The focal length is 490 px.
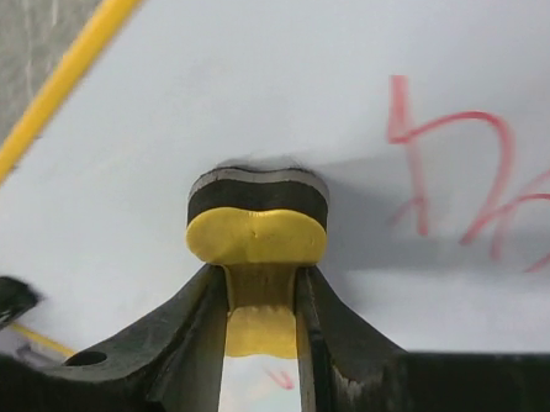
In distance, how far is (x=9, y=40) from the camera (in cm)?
45.1

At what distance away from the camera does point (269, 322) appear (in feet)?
0.49

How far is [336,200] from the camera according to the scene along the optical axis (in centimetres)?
14.1

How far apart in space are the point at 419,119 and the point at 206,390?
81mm

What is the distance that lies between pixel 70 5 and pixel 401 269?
0.34 meters

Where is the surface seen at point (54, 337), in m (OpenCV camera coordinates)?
(-0.102, 0.061, 0.223)

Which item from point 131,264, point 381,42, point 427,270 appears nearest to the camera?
point 381,42

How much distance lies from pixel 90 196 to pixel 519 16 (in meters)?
0.13

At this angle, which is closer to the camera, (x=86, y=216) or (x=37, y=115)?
(x=37, y=115)

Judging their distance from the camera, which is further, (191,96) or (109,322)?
(109,322)

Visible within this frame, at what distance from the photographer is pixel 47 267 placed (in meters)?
0.19

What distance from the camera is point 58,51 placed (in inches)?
15.80

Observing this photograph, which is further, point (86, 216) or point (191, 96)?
point (86, 216)

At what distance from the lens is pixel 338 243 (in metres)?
0.15

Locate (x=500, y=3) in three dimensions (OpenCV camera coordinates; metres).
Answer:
(0.045, -0.041, 0.096)

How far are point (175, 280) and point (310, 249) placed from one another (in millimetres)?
71

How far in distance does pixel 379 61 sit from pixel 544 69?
0.04 m

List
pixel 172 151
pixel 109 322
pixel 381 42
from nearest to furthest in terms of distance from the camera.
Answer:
pixel 381 42 < pixel 172 151 < pixel 109 322

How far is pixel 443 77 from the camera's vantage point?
0.11m

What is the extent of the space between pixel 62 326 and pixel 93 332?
14 mm

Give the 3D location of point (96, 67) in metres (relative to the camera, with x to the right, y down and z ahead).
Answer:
(-0.045, -0.035, 0.122)

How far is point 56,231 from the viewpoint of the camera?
17.1 centimetres

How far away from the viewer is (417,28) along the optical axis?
0.10 metres
